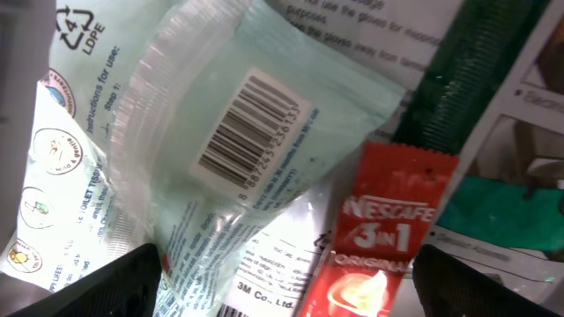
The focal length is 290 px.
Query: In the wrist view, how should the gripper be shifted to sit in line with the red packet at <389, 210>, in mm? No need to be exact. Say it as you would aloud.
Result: right by thirty-three millimetres, then up by twenty millimetres
